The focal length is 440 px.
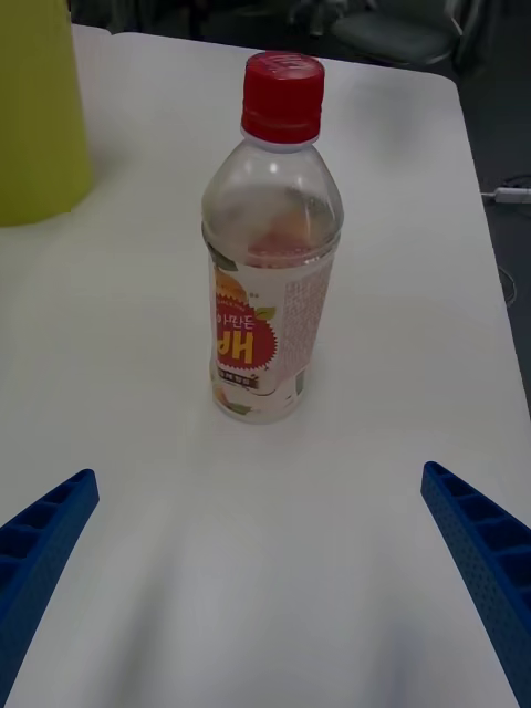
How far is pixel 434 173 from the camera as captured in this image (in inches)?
20.79

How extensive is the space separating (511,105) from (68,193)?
307.6 cm

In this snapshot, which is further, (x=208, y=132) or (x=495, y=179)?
(x=495, y=179)

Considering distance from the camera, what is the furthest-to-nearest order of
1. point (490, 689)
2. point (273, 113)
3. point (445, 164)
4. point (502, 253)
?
point (502, 253) → point (445, 164) → point (490, 689) → point (273, 113)

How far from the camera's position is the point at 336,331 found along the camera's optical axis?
1.179ft

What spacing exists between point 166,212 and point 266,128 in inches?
11.83

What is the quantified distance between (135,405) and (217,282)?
5.21 inches

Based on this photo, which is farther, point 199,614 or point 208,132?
point 208,132

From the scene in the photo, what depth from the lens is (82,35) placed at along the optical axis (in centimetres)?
72.9

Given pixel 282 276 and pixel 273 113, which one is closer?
pixel 273 113

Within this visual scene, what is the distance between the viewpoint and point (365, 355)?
0.35 meters

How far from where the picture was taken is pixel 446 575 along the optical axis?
250mm

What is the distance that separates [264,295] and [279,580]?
0.16 m

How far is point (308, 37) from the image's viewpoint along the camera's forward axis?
3.01 meters

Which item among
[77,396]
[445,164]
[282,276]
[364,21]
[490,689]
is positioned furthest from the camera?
[364,21]

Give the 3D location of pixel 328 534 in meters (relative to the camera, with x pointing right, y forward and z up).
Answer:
(0.038, 0.260, -0.107)

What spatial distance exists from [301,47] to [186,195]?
309.4 centimetres

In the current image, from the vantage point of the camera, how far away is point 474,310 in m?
0.39

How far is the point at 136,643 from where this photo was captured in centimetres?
22.1

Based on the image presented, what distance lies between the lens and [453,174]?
52.9cm

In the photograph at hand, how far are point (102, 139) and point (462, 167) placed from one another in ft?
1.47

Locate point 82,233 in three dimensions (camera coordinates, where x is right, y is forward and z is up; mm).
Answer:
(-174, 414, 117)

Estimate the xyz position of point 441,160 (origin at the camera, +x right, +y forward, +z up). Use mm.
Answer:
(226, 549, 248)
